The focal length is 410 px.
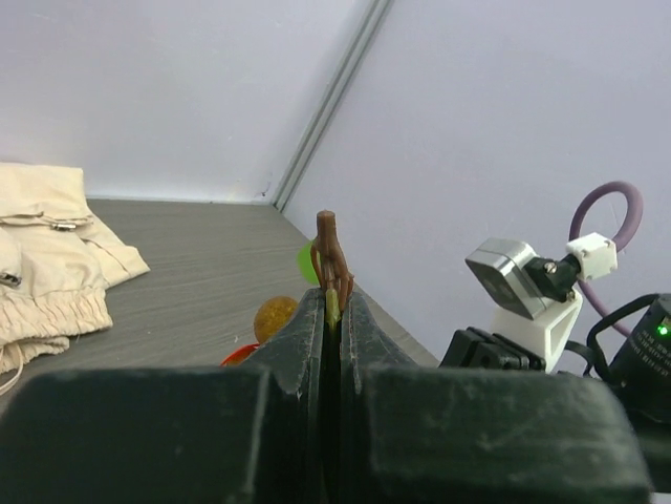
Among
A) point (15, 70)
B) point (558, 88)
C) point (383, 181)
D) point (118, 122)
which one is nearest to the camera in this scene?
point (15, 70)

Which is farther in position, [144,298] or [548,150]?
[548,150]

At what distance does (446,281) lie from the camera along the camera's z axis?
74.7 cm

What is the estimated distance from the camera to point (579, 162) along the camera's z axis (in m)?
0.617

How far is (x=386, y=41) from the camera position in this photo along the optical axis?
787 mm

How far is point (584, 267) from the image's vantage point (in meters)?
0.206

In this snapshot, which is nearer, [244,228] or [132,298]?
[132,298]

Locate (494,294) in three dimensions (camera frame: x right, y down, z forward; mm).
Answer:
(96, 25, 247)

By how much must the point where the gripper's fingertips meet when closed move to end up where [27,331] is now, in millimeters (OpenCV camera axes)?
(-258, 49, 194)

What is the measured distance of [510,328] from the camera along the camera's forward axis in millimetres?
242

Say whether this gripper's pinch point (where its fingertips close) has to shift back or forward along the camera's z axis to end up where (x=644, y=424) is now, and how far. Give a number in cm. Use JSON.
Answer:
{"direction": "forward", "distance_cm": 7.7}

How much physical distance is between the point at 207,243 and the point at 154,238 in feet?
0.270

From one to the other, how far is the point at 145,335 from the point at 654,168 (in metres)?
0.694

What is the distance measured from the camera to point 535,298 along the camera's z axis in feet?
0.733

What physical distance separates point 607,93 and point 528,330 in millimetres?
540

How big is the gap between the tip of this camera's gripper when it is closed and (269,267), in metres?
0.545

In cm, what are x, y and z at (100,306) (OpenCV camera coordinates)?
(-24.1, 5.4, 41.8)

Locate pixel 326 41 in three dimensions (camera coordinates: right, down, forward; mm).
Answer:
(-17, -396, 764)

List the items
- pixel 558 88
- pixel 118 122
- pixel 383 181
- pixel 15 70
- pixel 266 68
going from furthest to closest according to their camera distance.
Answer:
1. pixel 383 181
2. pixel 266 68
3. pixel 558 88
4. pixel 118 122
5. pixel 15 70

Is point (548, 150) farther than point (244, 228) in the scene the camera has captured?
No

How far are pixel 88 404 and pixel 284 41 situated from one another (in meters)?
0.769

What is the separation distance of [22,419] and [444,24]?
2.741ft

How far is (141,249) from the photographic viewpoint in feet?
1.824

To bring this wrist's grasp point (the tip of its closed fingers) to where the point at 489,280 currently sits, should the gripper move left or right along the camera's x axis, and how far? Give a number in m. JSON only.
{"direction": "right", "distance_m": 0.092}

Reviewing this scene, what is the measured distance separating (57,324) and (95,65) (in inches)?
13.60

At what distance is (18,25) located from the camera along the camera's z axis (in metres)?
0.446

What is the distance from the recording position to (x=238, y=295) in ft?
1.899
